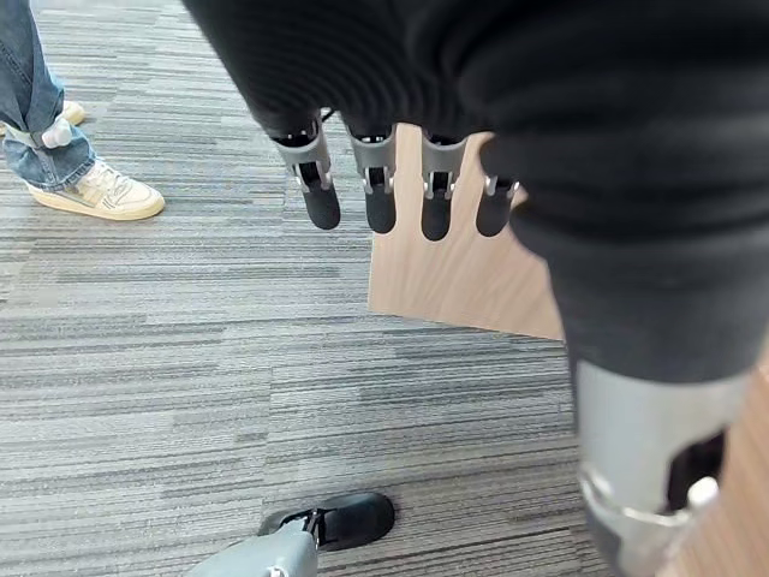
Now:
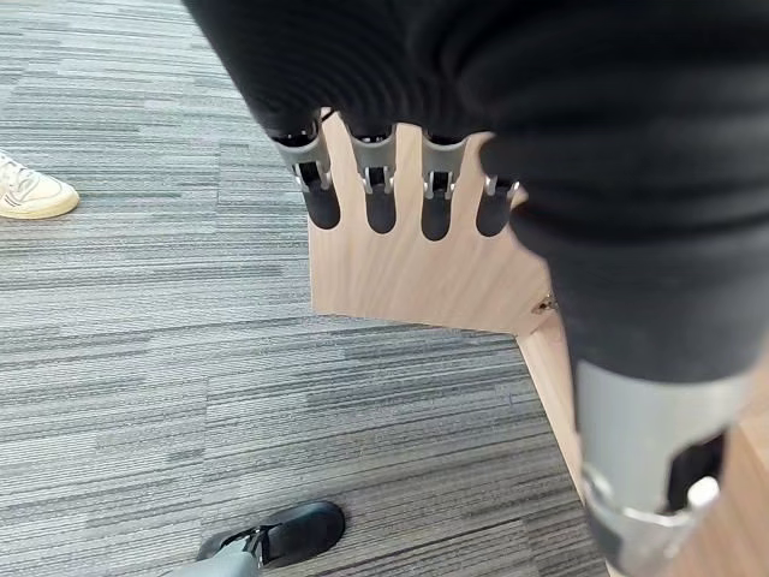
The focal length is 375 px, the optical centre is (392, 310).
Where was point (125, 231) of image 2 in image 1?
[203, 233]
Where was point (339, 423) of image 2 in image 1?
[389, 418]
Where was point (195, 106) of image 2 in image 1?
hidden
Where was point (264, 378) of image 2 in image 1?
[322, 370]
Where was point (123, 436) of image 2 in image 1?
[197, 417]
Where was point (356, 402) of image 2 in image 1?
[405, 399]
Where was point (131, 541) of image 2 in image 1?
[200, 513]
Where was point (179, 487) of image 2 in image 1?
[244, 466]
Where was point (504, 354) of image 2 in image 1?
[553, 361]
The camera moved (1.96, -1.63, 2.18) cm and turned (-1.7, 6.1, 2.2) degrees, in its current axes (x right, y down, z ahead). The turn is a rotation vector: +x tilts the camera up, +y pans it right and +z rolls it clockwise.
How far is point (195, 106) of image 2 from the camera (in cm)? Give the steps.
Same point in image 1: hidden, so can't triangulate
Estimated depth ≈ 86.3 cm
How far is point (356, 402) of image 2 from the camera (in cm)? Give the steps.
Same point in image 1: (405, 399)
Lens distortion: small
Without the rotation = (405, 399) rotated by (1.7, -6.1, -2.2) degrees = (368, 388)
Parallax in y = 388 - 402 = -14 px
Pixels from centre = 388 - 310 = 78 px
Depth = (focal length * move down - pixels from centre * move ahead) / parallax = (375 * (-1.63) - 78 * 2.18) / (-14) = (-611.25 - 170.04) / (-14) = -781.29 / (-14) = 55.8 cm
